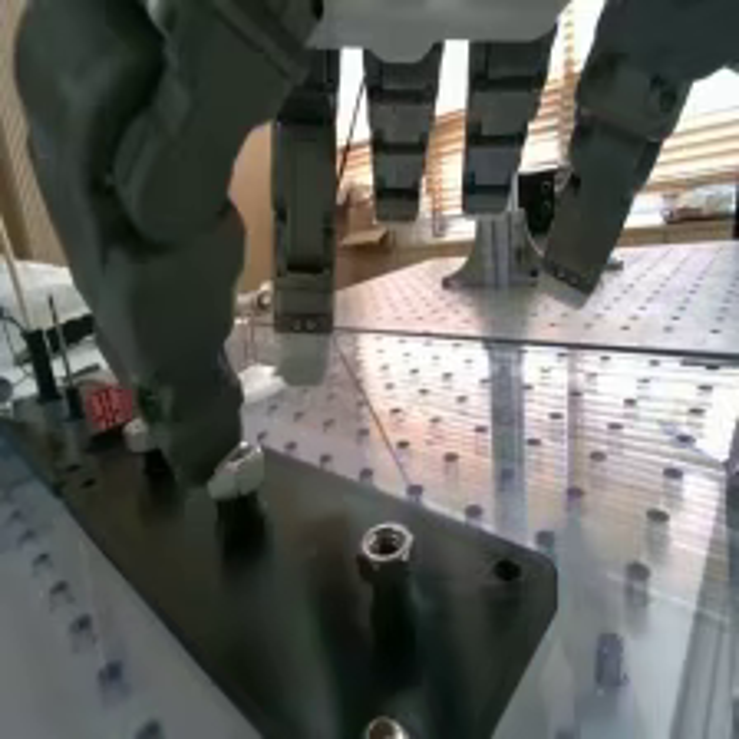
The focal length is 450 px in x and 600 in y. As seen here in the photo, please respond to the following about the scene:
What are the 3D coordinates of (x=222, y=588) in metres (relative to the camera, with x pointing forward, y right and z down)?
(0.128, -0.043, 0.047)

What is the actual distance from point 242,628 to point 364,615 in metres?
0.031

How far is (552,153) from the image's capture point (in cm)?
236.0

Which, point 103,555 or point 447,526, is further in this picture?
point 103,555

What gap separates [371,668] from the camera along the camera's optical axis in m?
0.099

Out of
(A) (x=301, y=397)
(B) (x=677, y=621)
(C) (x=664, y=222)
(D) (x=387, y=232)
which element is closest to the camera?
(B) (x=677, y=621)

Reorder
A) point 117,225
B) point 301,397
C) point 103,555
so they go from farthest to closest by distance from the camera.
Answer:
point 301,397, point 103,555, point 117,225

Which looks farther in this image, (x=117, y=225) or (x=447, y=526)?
(x=447, y=526)

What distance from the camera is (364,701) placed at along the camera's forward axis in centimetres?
9.2

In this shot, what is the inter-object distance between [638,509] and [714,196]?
2.245 metres

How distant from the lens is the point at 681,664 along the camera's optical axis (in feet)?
0.312

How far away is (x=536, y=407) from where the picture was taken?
215 mm

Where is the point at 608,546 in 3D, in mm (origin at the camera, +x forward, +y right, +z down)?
(129, 67, 39)

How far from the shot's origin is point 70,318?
1006 millimetres

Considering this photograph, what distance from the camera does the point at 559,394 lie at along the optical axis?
0.225 meters

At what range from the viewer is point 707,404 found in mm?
192

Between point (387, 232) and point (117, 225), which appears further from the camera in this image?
point (387, 232)

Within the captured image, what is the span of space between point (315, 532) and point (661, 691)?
94 mm

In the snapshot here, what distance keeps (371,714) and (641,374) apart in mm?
203

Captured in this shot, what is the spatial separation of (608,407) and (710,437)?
0.041m

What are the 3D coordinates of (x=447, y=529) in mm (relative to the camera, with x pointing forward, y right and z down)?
(135, 22, 36)

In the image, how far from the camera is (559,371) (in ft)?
0.827

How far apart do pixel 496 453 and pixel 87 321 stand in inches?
41.86
